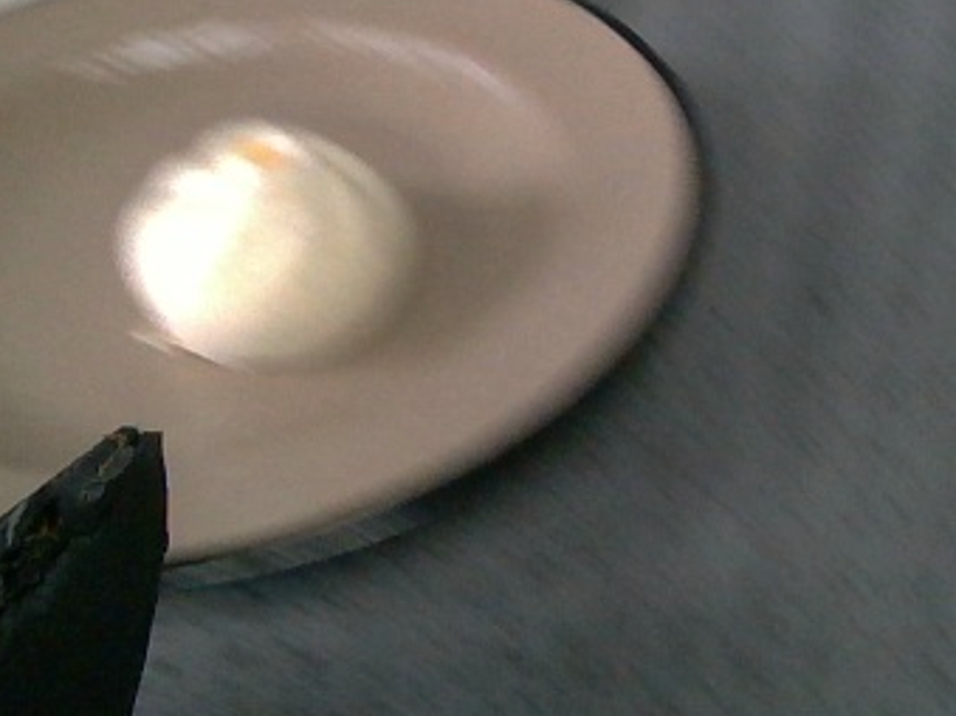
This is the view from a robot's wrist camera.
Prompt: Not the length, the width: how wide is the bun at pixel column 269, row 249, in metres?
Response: ~0.055 metres

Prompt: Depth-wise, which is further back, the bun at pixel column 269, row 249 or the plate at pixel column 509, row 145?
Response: the plate

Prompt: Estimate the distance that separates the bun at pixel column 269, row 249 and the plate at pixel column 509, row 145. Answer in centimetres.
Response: ~7.7 centimetres

